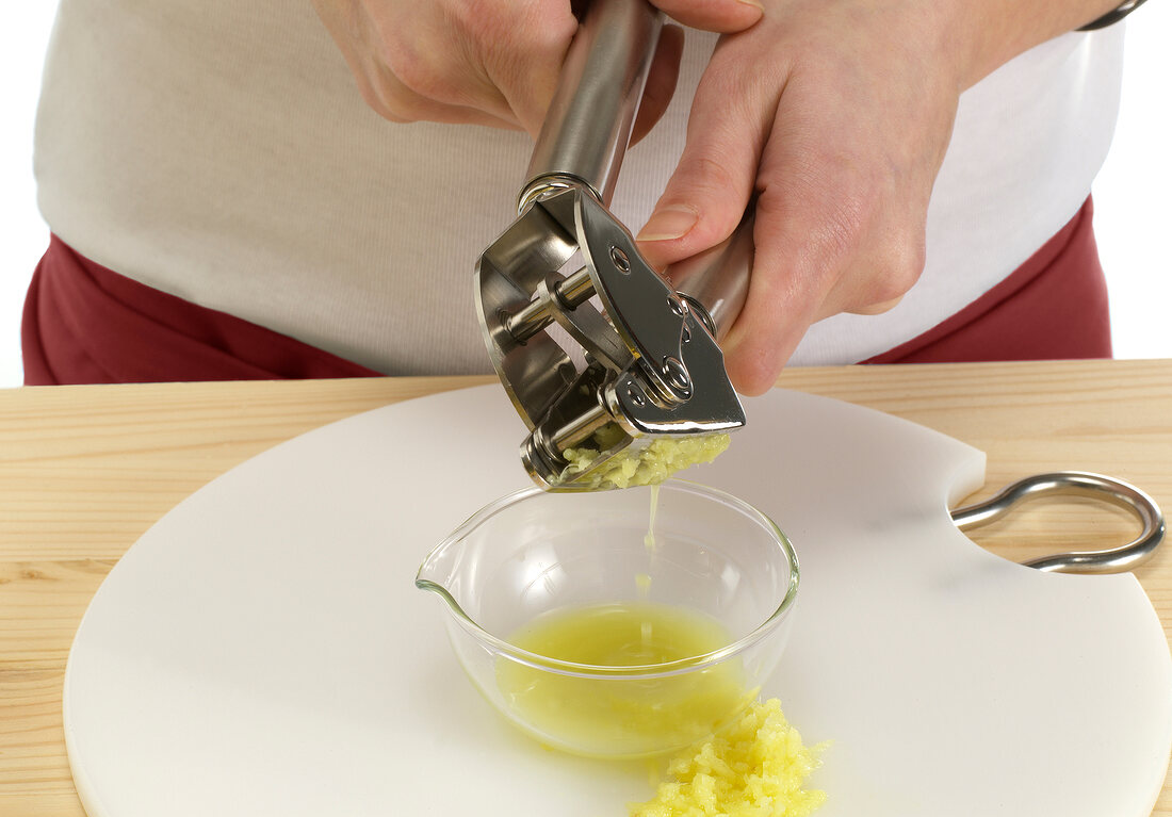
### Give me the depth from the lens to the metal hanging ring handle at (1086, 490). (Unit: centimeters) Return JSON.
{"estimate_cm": 52.8}

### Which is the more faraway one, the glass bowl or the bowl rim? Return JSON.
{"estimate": "glass bowl"}

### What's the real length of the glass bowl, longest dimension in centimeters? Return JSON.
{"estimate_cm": 10.4}

